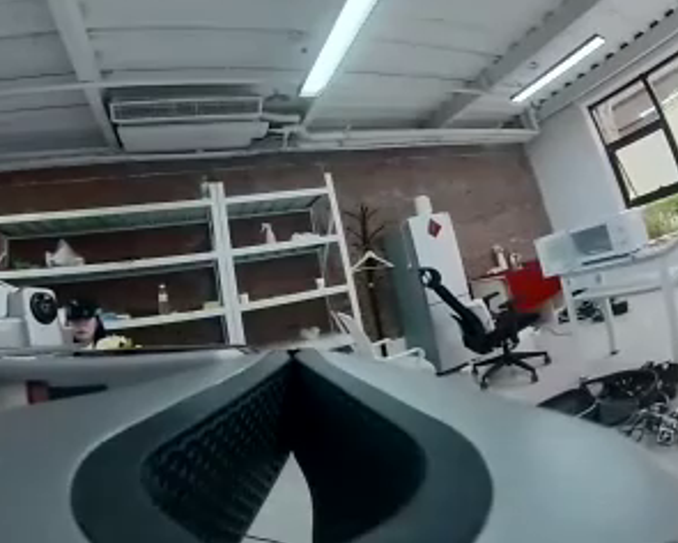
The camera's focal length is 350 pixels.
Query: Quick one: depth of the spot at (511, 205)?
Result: 4751 mm.
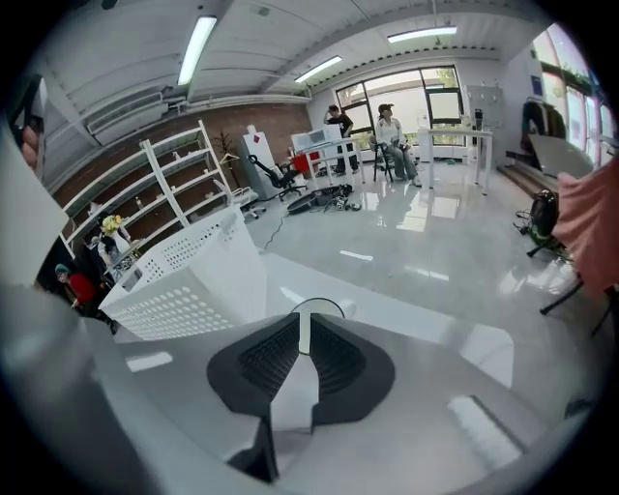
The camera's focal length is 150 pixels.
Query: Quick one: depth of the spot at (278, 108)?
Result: 3338 mm.
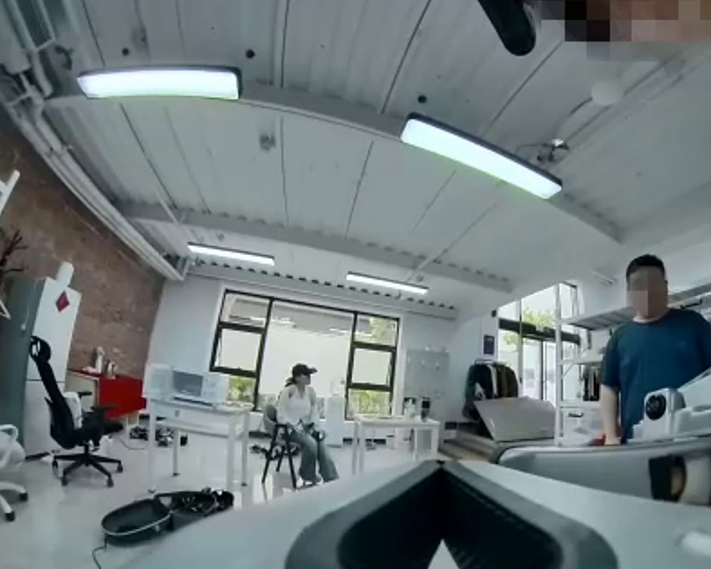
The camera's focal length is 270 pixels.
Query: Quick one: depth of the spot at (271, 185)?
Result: 2843 mm.
